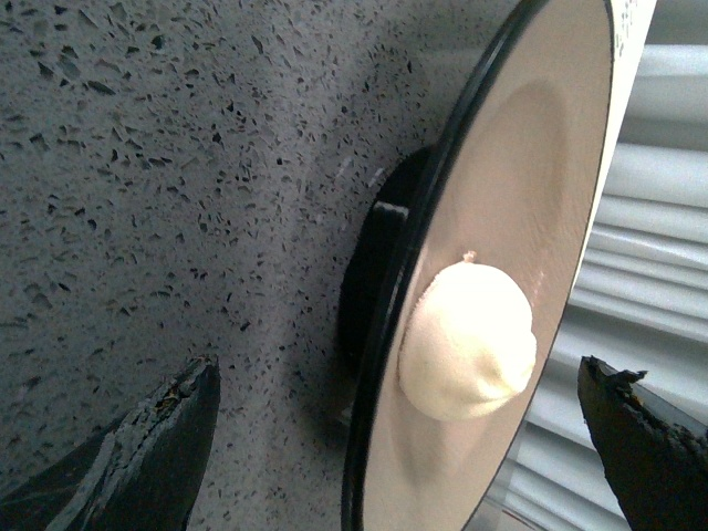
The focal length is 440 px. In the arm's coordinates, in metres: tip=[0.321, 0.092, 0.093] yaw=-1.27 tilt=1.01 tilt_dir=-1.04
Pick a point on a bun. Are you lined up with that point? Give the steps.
Bun: pixel (470, 337)
Spot straight below the gripper: (250, 322)
Gap right in the picture ≈ 0.045 m
Gap up in the picture ≈ -0.010 m
Picture right, in the arm's axes = (cos(yaw), sin(yaw)) = (cos(-1.27), sin(-1.27)) = (0.296, -0.955)
Picture up, in the arm's axes = (-sin(yaw), cos(yaw)) = (0.955, 0.296)
Move = gap right × picture right + gap up × picture up = 0.045 × (0.296, -0.955) + (-0.010) × (0.955, 0.296) = (0.004, -0.046) m
Target = tip + move = (0.321, 0.092) + (0.004, -0.046) = (0.325, 0.046) m
Length of the move = √(0.004² + (-0.046)²) = 0.046 m
Lined up (within 0.02 m)? 0.046 ≥ 0.02, so no
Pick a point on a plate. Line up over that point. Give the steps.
Plate: pixel (520, 166)
Spot straight below the gripper: (250, 322)
Gap right in the picture ≈ 0.136 m
Gap up in the picture ≈ 0.035 m
Picture right, in the arm's axes = (cos(yaw), sin(yaw)) = (cos(-1.27), sin(-1.27)) = (0.296, -0.955)
Picture up, in the arm's axes = (-sin(yaw), cos(yaw)) = (0.955, 0.296)
Move = gap right × picture right + gap up × picture up = 0.136 × (0.296, -0.955) + 0.035 × (0.955, 0.296) = (0.074, -0.120) m
Target = tip + move = (0.321, 0.092) + (0.074, -0.120) = (0.395, -0.028) m
Length of the move = √(0.074² + (-0.120)²) = 0.141 m
Lined up already (within 0.02 m)? 0.141 ≥ 0.02, so no
